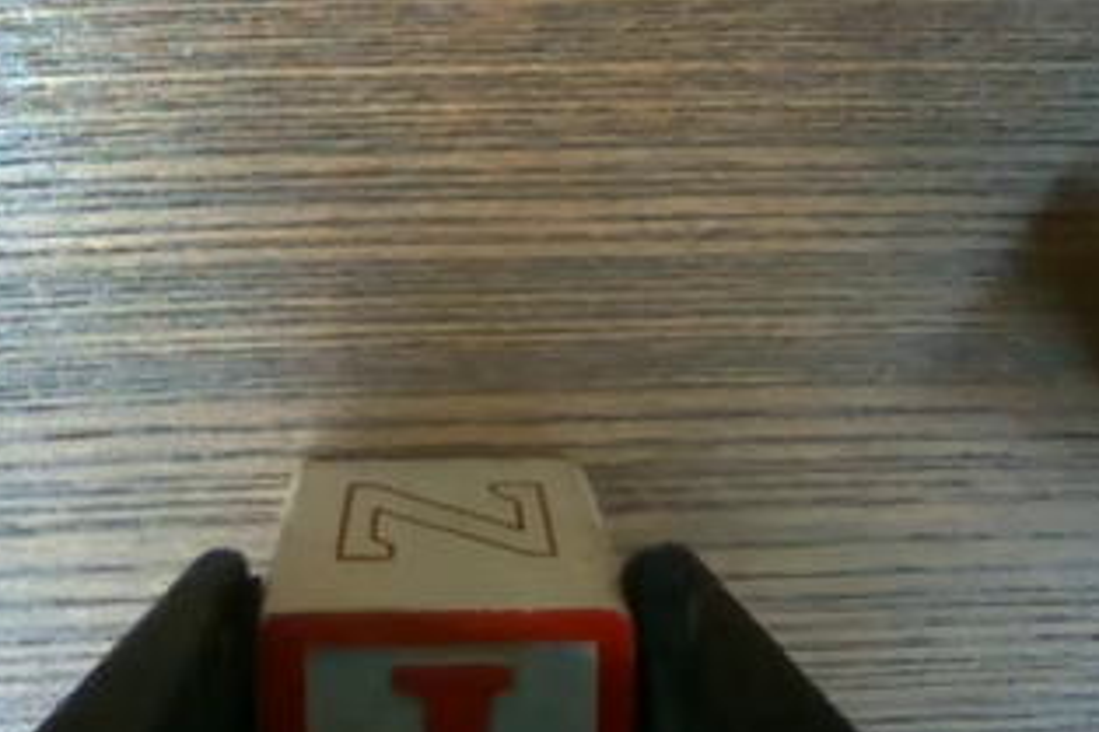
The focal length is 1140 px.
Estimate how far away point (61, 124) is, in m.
0.112
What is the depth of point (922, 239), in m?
0.114
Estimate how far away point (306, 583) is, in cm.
8.4
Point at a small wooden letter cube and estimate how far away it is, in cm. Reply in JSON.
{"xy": [442, 611], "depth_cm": 8.1}
